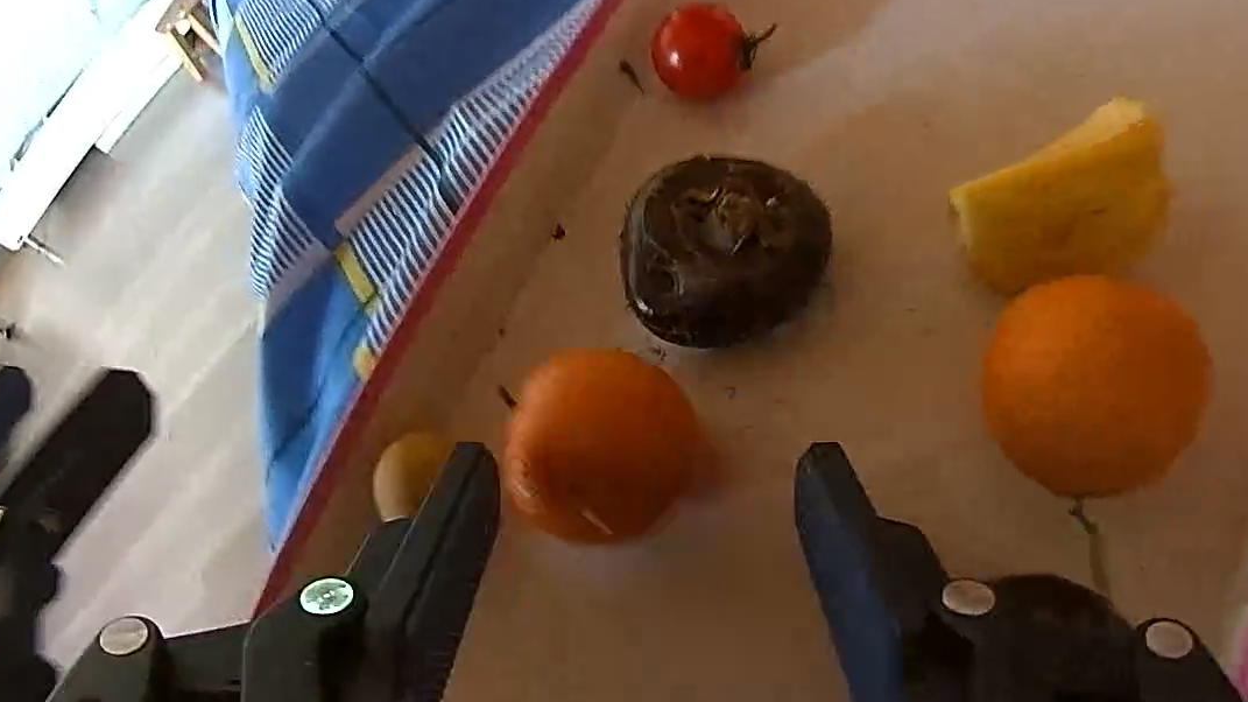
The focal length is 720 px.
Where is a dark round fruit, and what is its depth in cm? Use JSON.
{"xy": [726, 248], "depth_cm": 14.1}
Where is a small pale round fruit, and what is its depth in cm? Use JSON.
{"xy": [414, 467], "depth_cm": 14.6}
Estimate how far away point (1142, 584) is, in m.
0.098
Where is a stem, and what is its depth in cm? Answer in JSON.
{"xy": [1094, 539], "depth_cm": 10.7}
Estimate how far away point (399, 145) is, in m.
0.240
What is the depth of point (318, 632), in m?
0.067
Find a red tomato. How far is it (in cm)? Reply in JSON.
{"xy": [702, 50], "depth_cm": 17.9}
